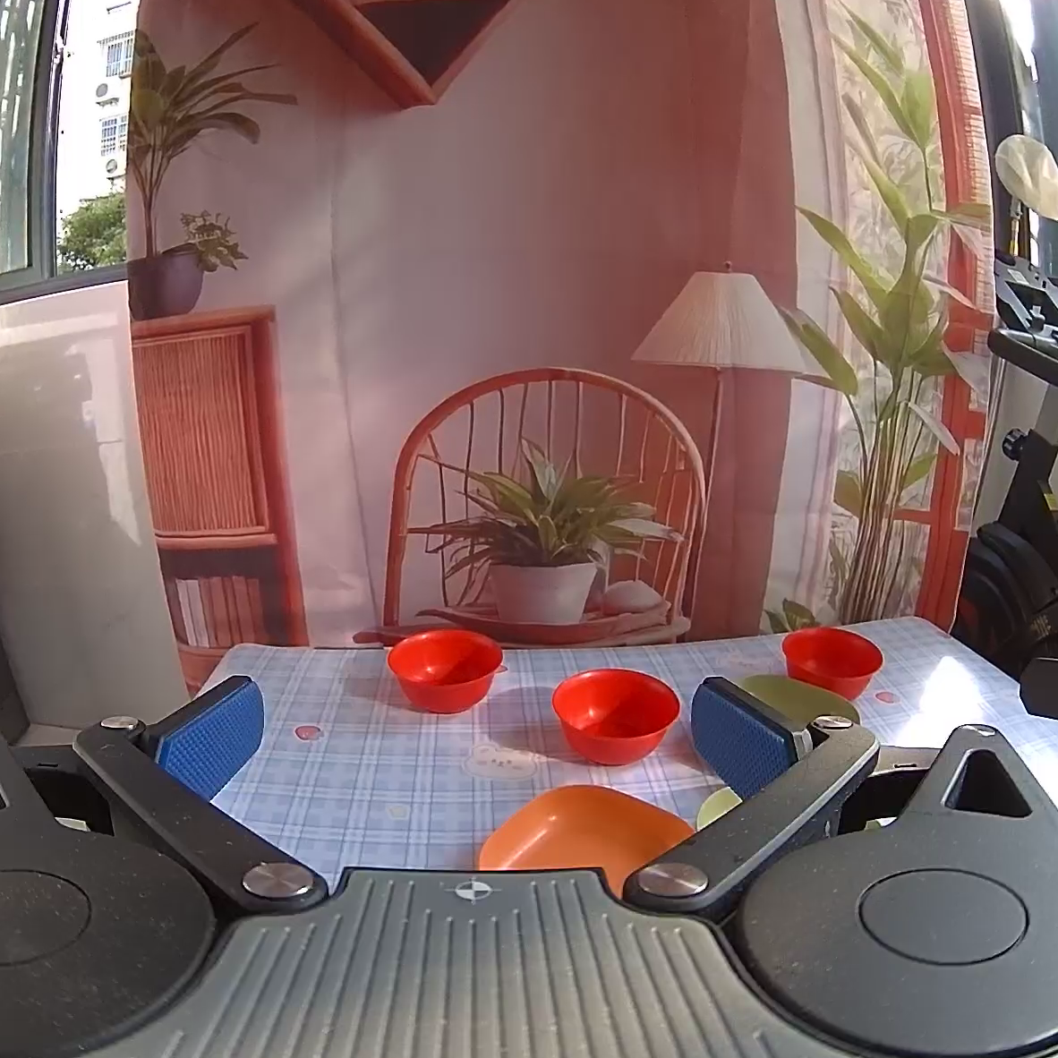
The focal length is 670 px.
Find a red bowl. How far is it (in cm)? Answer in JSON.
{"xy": [613, 716], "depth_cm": 63.4}
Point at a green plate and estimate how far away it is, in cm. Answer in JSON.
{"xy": [792, 692], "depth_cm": 62.0}
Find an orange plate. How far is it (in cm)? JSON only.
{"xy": [584, 825], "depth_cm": 48.4}
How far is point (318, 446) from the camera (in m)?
0.82
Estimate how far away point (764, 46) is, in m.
0.65
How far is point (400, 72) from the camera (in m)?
0.67
